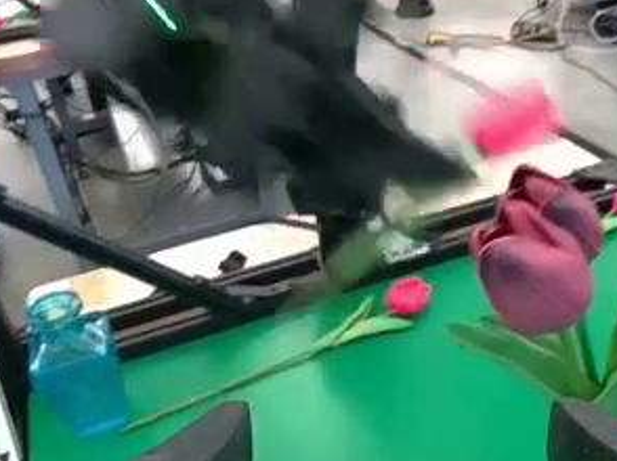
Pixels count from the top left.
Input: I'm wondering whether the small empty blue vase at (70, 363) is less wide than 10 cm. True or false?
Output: true
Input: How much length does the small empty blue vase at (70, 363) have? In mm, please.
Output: 136 mm
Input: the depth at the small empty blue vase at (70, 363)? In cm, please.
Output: 56 cm
